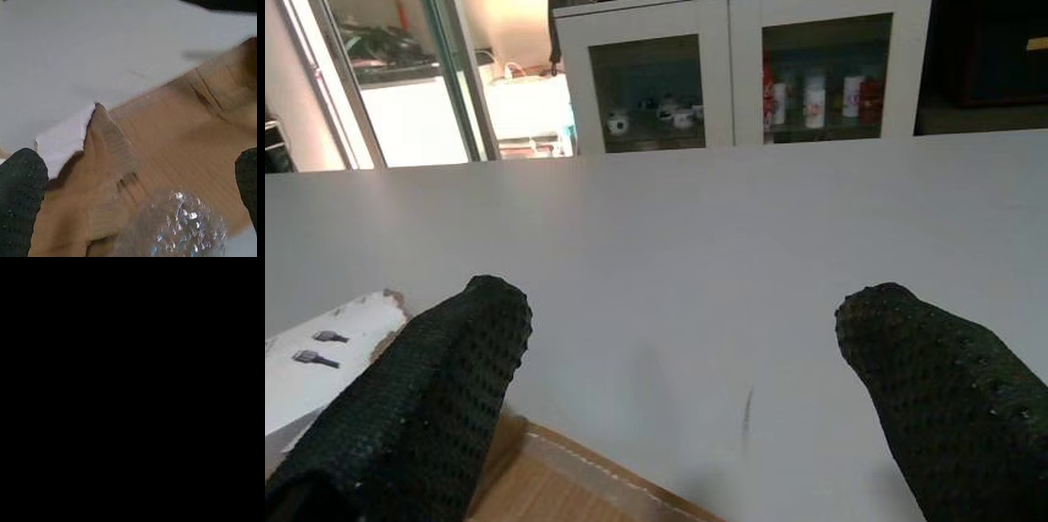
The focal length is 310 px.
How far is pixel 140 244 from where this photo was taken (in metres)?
0.142

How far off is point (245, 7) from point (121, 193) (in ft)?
0.444

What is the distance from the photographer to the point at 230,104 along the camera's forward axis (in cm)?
25.6

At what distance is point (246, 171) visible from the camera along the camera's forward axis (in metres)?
0.097

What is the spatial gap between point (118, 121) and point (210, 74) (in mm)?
94

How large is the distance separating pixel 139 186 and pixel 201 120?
79 millimetres

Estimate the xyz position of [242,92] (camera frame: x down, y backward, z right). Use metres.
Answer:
(-0.030, -0.262, 0.096)

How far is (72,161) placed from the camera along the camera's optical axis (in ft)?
0.725

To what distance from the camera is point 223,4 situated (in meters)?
0.167

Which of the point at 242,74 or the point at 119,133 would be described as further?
the point at 242,74

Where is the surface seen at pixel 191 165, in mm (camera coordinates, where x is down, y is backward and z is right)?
(26, -220, 45)

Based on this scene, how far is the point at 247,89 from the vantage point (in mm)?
264

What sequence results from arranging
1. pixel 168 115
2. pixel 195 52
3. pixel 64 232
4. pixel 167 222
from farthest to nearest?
1. pixel 195 52
2. pixel 168 115
3. pixel 64 232
4. pixel 167 222

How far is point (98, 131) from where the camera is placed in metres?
0.219

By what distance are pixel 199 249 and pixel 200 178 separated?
2.88 inches

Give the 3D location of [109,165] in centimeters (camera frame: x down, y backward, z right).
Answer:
(2.5, -20.8, -1.3)

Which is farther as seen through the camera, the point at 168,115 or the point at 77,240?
the point at 168,115

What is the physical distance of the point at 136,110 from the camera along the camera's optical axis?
275 millimetres

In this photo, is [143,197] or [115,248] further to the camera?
[143,197]

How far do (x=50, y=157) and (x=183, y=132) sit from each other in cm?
10.6

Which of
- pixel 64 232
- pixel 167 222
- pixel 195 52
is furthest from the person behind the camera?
pixel 195 52

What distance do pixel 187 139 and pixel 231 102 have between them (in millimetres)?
53

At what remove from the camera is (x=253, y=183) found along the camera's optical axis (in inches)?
3.63
